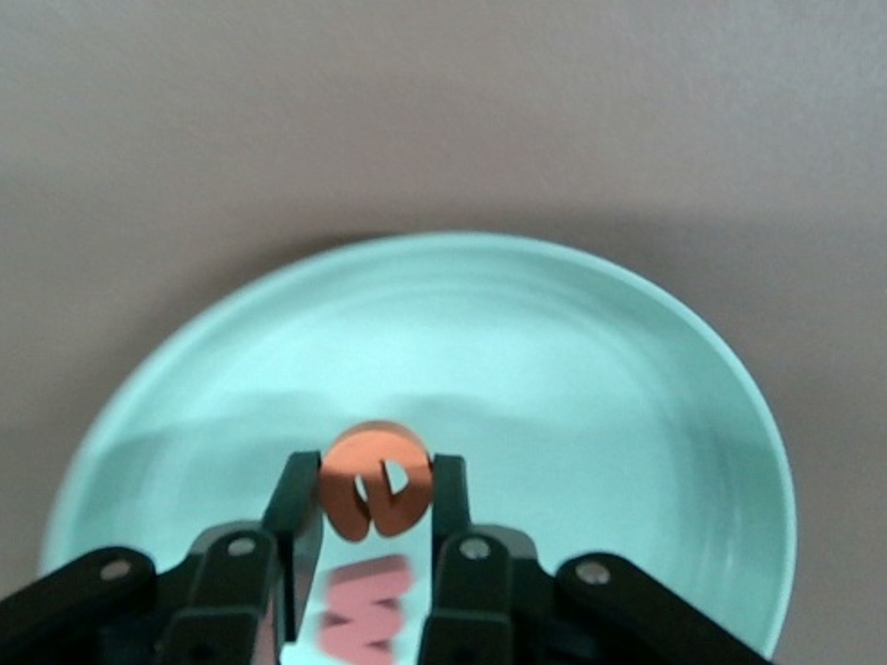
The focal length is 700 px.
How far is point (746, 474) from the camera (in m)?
0.20
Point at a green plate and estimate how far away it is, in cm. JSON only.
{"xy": [610, 427], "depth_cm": 20.4}
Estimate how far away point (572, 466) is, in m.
0.20
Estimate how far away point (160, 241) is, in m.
0.18
